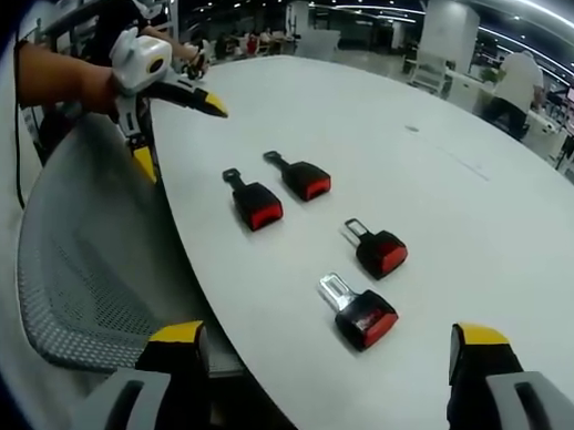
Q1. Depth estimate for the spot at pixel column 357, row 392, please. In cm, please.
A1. 16.8 cm

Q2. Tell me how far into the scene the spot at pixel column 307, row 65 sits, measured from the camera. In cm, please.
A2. 117.7 cm

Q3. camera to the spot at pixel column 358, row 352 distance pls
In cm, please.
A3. 19.8 cm

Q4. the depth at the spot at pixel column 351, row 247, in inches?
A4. 11.7 in

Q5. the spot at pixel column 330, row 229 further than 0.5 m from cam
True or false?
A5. False

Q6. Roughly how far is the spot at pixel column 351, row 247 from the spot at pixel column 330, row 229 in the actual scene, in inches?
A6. 1.6 in

